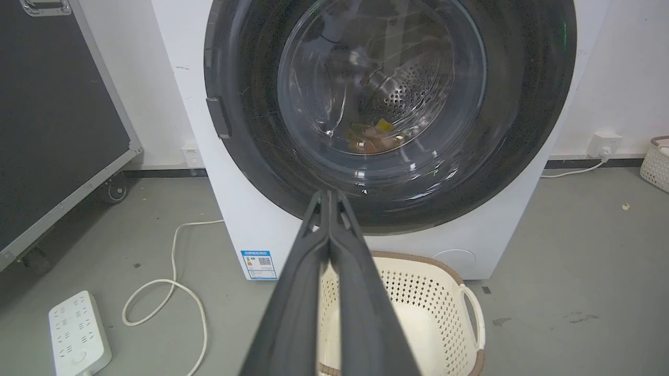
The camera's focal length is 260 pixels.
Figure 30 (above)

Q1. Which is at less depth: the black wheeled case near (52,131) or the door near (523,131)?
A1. The door

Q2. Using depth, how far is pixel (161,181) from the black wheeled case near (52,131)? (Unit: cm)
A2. Roughly 45.0 cm

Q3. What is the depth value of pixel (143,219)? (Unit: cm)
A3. Roughly 92.6 cm

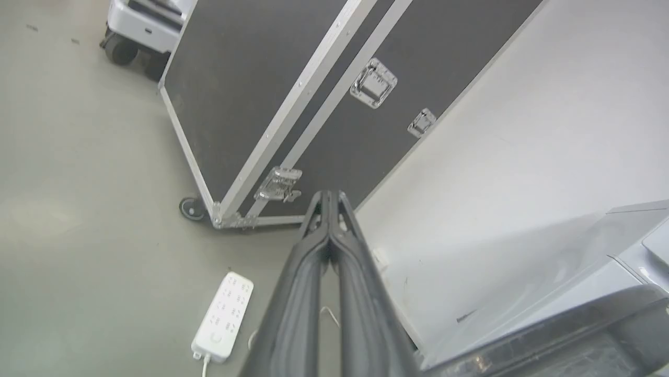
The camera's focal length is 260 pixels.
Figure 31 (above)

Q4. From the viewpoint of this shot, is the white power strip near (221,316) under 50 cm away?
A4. No

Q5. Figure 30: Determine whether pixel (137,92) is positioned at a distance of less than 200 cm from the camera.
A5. Yes

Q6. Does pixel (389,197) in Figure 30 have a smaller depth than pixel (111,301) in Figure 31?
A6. Yes

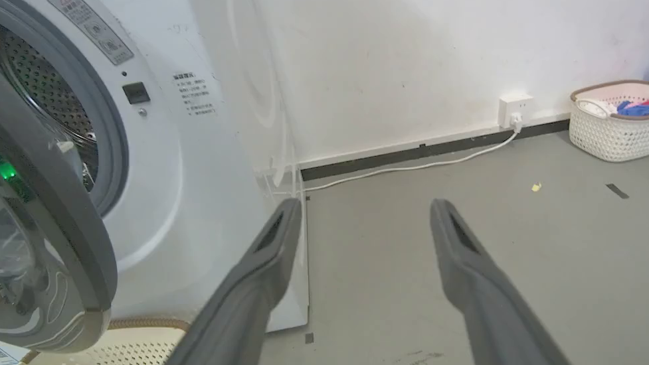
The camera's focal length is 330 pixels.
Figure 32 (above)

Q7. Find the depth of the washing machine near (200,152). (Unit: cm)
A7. Roughly 39.9 cm

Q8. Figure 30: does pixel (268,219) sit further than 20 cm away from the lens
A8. Yes

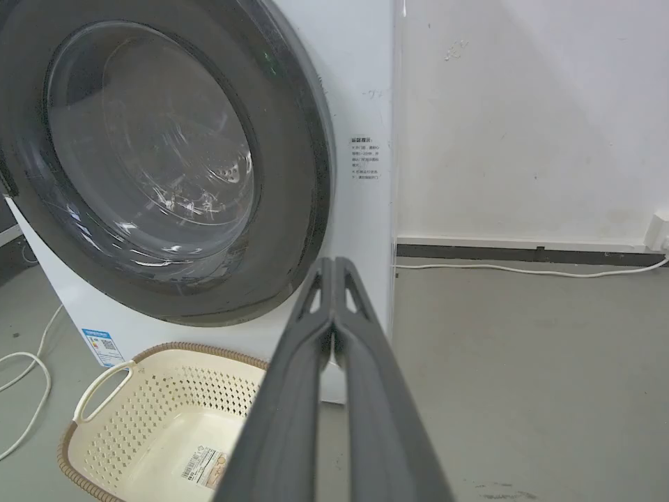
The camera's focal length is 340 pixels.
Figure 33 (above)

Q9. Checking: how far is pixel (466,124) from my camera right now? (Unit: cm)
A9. Roughly 82.2 cm

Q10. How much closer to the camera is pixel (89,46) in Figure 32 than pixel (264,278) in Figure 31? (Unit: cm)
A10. 57.1 cm

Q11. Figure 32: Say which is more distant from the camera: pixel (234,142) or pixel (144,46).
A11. Pixel (234,142)

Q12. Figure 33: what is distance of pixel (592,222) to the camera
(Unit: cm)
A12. Roughly 87.5 cm

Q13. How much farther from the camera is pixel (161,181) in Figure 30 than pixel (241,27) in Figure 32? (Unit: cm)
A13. 60.9 cm

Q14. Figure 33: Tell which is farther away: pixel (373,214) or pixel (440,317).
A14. Pixel (440,317)

